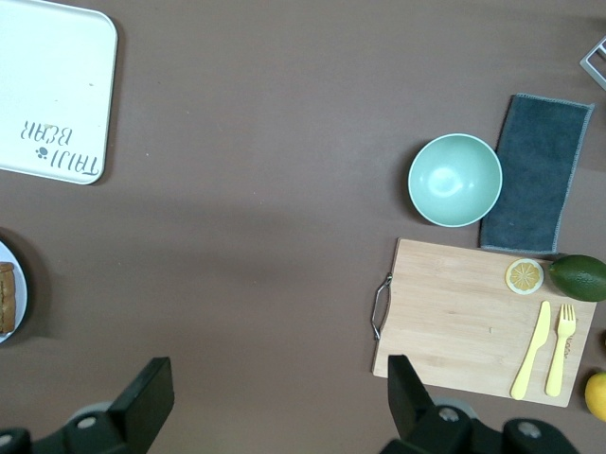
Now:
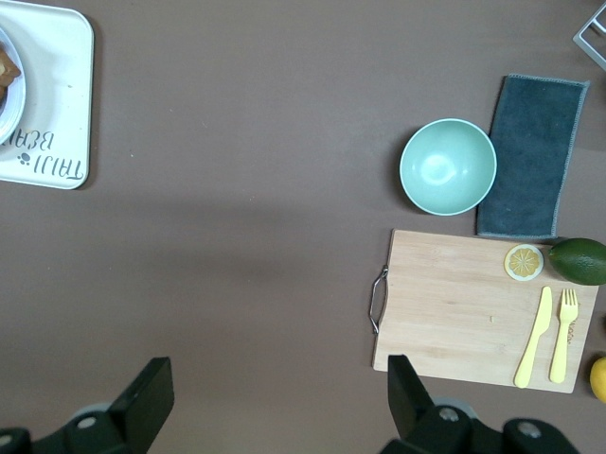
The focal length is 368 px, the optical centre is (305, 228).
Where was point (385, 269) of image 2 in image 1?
[389, 276]
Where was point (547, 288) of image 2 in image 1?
[546, 303]
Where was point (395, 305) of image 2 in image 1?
[397, 313]
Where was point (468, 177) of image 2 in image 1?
[473, 191]
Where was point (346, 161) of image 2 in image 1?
[355, 169]
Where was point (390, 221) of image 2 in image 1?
[396, 230]
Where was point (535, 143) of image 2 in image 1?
[540, 161]
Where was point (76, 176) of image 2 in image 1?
[91, 172]
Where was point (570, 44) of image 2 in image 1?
[577, 68]
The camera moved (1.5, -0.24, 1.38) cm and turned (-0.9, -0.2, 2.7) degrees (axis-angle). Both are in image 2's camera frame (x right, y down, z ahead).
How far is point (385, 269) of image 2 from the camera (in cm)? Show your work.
Match in image 1: (389, 276)
Lens distortion: small
Corrected for the turn = (389, 276) rotated by (0.9, 0.2, -2.7) degrees = (392, 266)
Disparity in x = 392 − 385 = 7 px, too small to triangulate
Depth by eye ≈ 57.9 cm
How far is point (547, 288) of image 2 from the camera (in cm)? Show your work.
Match in image 1: (546, 303)
Lens distortion: small
Corrected for the turn = (546, 303) rotated by (0.9, 0.2, -2.7) degrees = (550, 286)
Disparity in x = 550 − 547 = 3 px, too small to triangulate
Depth by eye ≈ 57.0 cm
